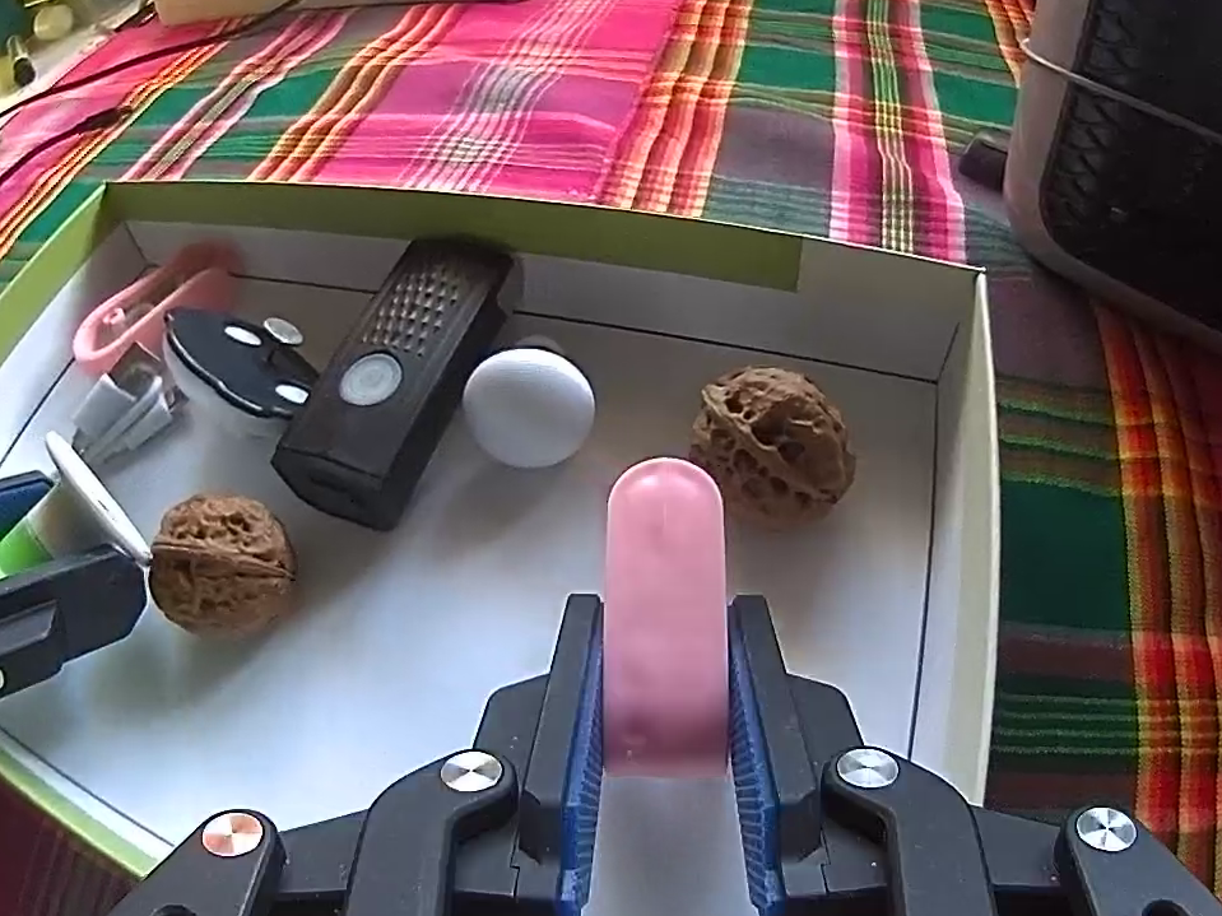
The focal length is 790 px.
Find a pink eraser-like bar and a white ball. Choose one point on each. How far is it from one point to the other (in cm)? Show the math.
Pink eraser-like bar: at (665, 520), depth ≈ 11.4 cm
White ball: at (524, 399), depth ≈ 14.5 cm
Gap across the image ≈ 3.2 cm
Depth gap = 14.5 - 11.4 = 3.1 cm
Total distance = √(gap across the image² + depth gap²) = √(3.2² + 3.1²) = 4.5 cm
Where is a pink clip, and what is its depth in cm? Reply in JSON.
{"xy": [191, 278], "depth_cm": 18.4}
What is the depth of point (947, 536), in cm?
13.5
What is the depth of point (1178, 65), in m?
0.130
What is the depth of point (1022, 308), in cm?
18.7
